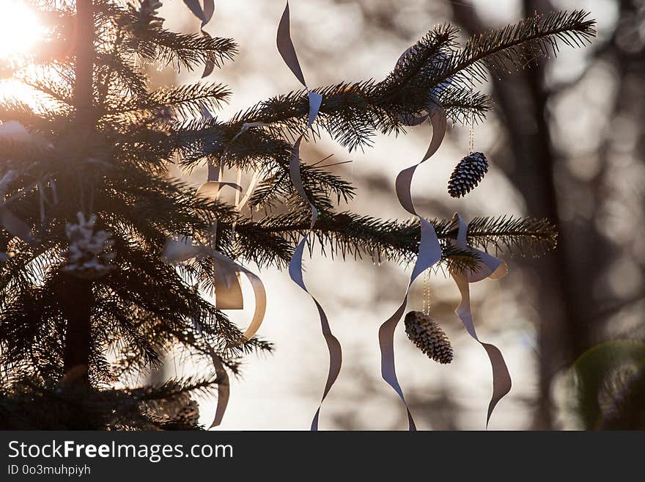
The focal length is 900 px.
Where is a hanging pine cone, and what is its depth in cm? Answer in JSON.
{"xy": [428, 337], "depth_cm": 93.4}
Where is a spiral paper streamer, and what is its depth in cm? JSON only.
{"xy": [422, 259], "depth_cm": 85.8}
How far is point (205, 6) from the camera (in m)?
0.946
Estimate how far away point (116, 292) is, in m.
0.926
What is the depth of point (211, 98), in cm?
103.8
